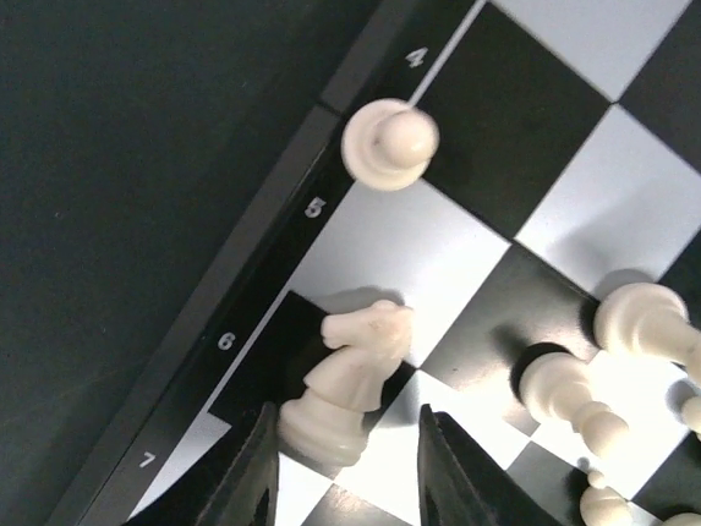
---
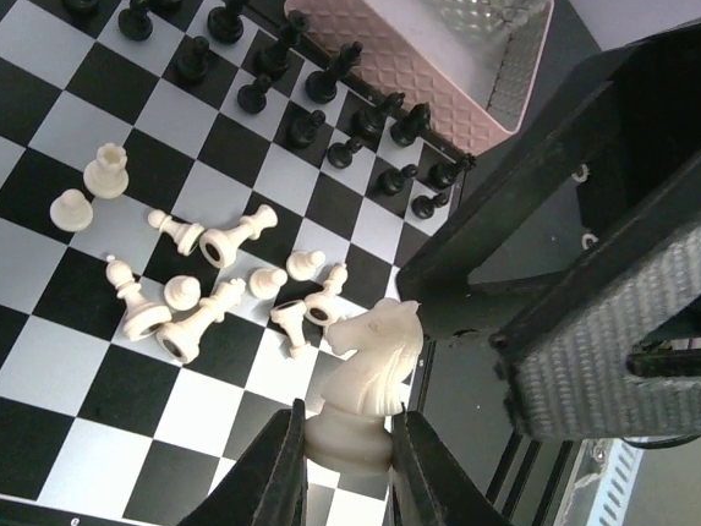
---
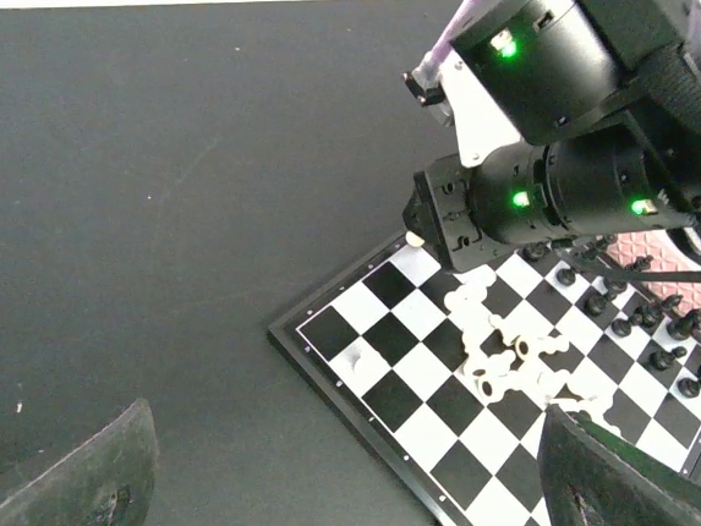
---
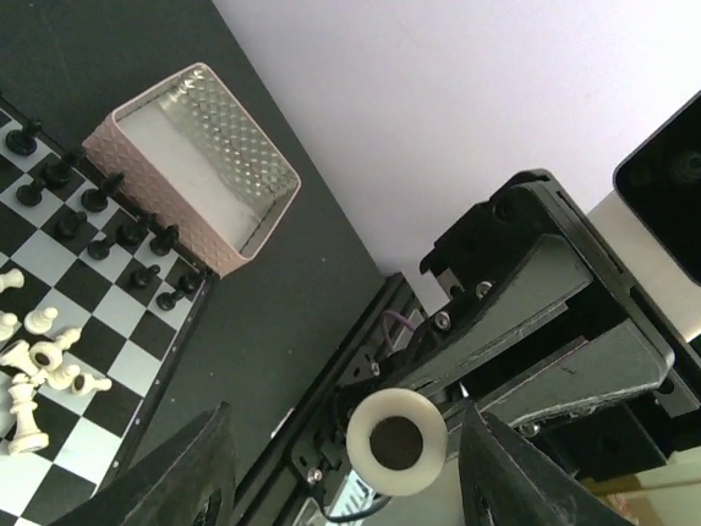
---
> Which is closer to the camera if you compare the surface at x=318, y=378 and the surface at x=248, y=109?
surface at x=318, y=378
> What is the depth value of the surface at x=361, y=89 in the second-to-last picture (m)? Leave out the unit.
0.507
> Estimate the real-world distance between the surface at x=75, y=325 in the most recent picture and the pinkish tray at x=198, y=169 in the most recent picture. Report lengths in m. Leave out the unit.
0.244
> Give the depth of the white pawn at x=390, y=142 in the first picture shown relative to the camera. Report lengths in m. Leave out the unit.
0.069
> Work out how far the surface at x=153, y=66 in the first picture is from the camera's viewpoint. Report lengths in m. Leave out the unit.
0.098
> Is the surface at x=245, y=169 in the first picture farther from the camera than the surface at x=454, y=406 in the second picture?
no
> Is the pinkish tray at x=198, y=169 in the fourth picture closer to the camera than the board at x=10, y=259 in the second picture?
no
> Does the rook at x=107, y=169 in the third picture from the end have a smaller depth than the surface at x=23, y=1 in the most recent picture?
yes
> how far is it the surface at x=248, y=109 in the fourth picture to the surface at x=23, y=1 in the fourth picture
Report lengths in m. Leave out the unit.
0.266
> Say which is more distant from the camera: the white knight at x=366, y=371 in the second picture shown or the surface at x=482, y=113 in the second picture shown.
surface at x=482, y=113 in the second picture shown
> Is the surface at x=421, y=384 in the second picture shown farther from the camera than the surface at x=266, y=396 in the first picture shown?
yes
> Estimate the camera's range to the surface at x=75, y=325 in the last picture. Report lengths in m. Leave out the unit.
0.327
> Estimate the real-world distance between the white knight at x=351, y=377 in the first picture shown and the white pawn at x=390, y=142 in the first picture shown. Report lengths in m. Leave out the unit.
0.042
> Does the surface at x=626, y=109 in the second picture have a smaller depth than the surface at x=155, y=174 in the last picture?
yes
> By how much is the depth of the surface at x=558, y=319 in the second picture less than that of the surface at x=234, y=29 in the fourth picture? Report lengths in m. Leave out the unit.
0.661
